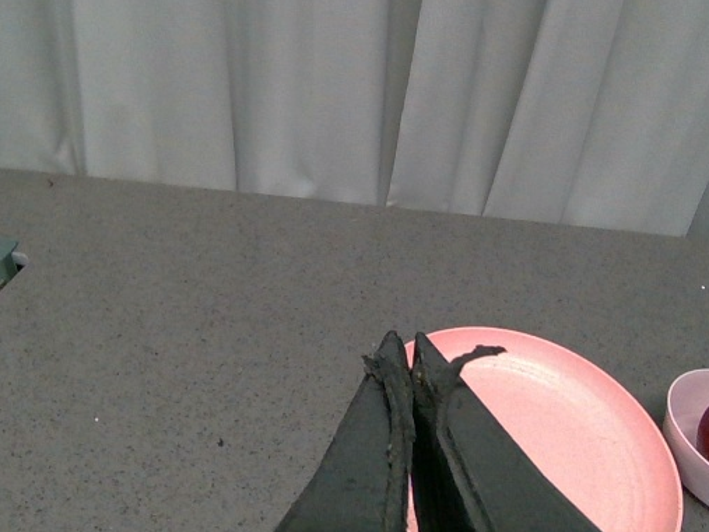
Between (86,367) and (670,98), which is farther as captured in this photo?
(670,98)

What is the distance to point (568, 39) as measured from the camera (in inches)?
22.87

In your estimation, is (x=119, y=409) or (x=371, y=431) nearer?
(x=371, y=431)

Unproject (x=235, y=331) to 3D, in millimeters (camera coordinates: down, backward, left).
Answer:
(59, -512, 109)

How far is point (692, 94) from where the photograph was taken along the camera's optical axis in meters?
0.617

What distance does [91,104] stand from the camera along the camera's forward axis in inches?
26.38

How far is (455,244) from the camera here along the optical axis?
0.665 m

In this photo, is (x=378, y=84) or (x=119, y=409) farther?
(x=378, y=84)

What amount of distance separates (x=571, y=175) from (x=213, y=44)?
45.0cm

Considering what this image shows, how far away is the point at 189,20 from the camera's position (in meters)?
0.606

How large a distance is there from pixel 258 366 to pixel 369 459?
16.61 inches

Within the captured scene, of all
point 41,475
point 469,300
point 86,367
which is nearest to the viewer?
point 41,475

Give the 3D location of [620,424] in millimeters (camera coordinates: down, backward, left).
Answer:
(123, -438, -206)

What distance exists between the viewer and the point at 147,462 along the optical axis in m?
0.395

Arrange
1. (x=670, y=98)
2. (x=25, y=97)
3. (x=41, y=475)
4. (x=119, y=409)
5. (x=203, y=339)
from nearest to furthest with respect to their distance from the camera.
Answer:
(x=41, y=475), (x=119, y=409), (x=203, y=339), (x=670, y=98), (x=25, y=97)

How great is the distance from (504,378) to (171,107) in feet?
1.606

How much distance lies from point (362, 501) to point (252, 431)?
1.248 feet

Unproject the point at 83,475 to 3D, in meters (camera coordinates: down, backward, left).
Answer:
(0.144, -0.383, 0.187)

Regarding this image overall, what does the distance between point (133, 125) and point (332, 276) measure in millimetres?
325

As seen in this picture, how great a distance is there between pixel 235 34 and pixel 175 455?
0.452m

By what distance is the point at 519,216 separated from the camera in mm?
718

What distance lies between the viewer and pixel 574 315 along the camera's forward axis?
22.52 inches

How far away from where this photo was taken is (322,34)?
603 mm
